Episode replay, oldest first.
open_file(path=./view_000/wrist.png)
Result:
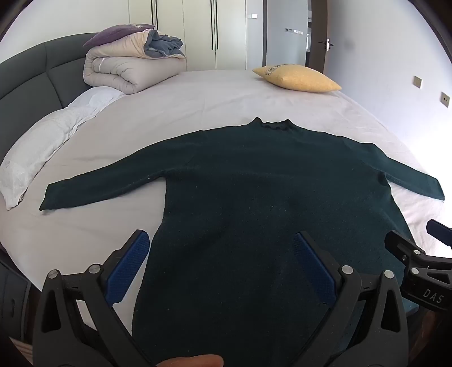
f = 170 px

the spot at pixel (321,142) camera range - 436 mm
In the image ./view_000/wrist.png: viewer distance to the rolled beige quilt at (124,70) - 904 mm
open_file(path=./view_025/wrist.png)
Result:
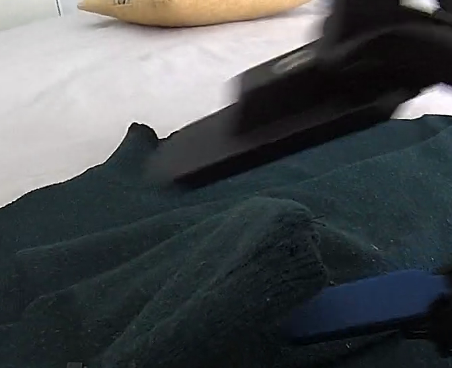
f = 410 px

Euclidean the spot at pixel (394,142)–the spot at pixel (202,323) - 285 mm
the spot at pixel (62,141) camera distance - 359 mm
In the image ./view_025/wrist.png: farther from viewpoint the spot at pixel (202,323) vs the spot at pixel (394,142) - the spot at pixel (394,142)
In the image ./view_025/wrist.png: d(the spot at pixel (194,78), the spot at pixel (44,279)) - 353 mm
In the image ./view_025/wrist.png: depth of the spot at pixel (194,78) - 496 mm
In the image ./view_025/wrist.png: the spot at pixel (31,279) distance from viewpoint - 195 mm
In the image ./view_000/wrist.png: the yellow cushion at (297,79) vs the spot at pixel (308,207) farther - the yellow cushion at (297,79)
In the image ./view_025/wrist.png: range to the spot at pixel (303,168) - 289 mm
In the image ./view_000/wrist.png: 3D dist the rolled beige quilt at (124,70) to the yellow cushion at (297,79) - 1119 mm
